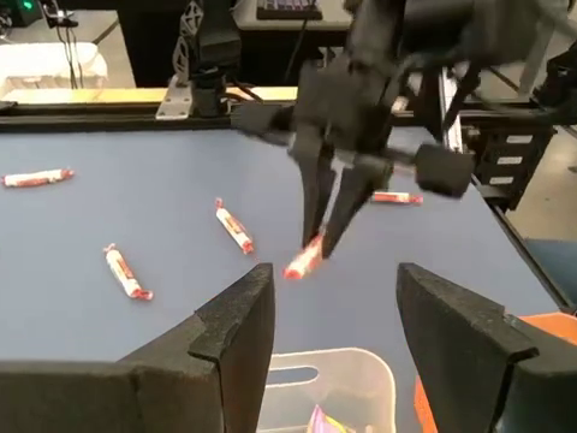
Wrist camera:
Prompt: In a straight line, how far is the orange bin @ (566, 326) from the fingertips (cm)?
Response: 25.3 cm

